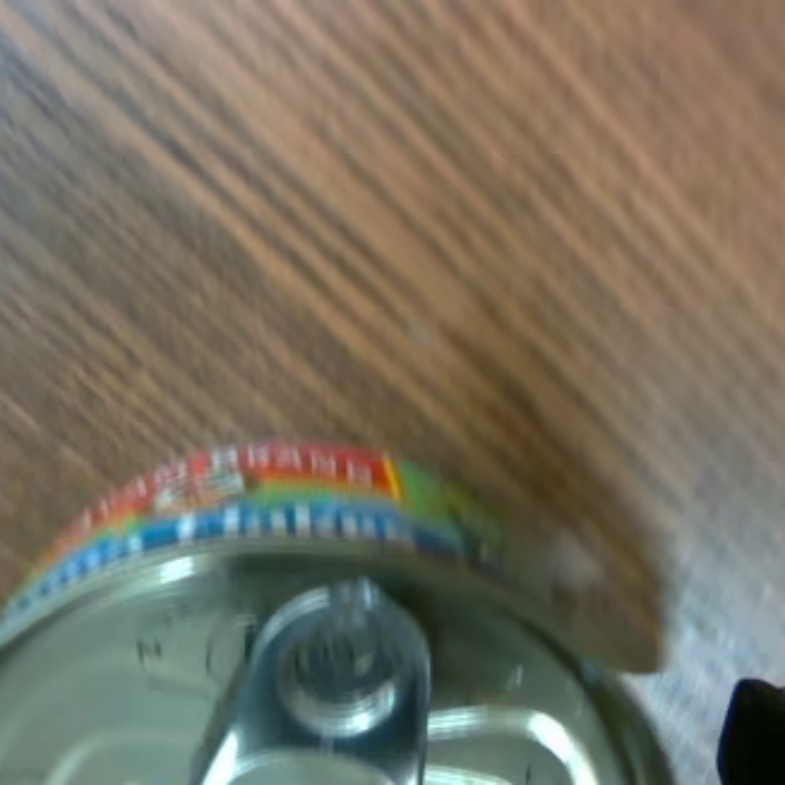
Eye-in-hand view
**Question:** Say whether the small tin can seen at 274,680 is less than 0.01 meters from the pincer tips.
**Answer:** Nope

